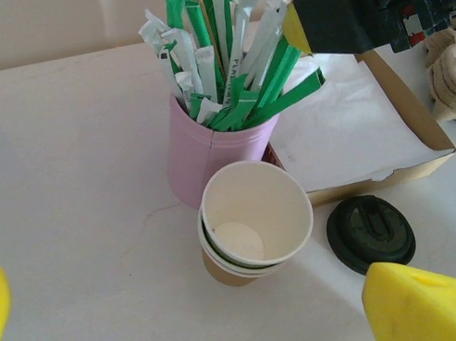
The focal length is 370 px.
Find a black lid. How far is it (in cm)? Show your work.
Position in the image: (369, 232)
Edge pixels: (329, 242), (408, 223)
Span in pixels = √((408 - 329)² + (242 - 223)²) = 81 px
Real span ≈ 8.6 cm
Distance = focal length · real span / span in pixels = 370 · 8.6 / 81 = 39.3 cm
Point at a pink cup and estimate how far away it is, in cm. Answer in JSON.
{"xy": [201, 151], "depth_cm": 32.8}
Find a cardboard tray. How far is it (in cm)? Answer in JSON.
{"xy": [408, 106], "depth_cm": 47.7}
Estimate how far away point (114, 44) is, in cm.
58.9
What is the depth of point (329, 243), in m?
0.410
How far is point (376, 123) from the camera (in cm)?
47.8
